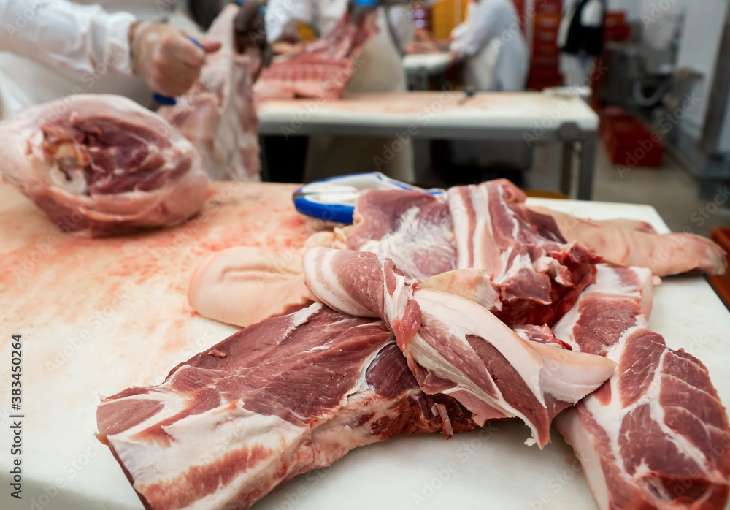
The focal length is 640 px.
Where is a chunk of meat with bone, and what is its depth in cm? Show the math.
Pixel: (457, 342)
Opposite edges: (304, 259), (573, 403)
Apparent span = √((573 − 304)² + (403 − 259)²) = 305 px
True span ≈ 26.4 cm
Distance = focal length × true span / apparent span = 640 × 26.4 / 305 = 55.4 cm
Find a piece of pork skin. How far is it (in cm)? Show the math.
Pixel: (247, 286)
Opposite edges: (187, 290), (303, 281)
Apparent span = √((303 − 187)² + (290 − 281)²) = 116 px
True span ≈ 12.9 cm
Distance = focal length × true span / apparent span = 640 × 12.9 / 116 = 71.2 cm
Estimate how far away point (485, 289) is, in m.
0.601
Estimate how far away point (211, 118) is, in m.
1.186
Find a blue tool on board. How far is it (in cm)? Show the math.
Pixel: (344, 195)
Opposite edges: (295, 204), (442, 189)
Apparent span = √((442 − 295)² + (204 − 189)²) = 148 px
True span ≈ 20.9 cm
Distance = focal length × true span / apparent span = 640 × 20.9 / 148 = 90.4 cm
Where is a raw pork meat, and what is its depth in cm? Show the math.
Pixel: (269, 411)
Opposite edges: (114, 452), (409, 373)
Apparent span = √((409 − 114)² + (452 − 373)²) = 305 px
True span ≈ 26.3 cm
Distance = focal length × true span / apparent span = 640 × 26.3 / 305 = 55.2 cm
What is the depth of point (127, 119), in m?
0.901
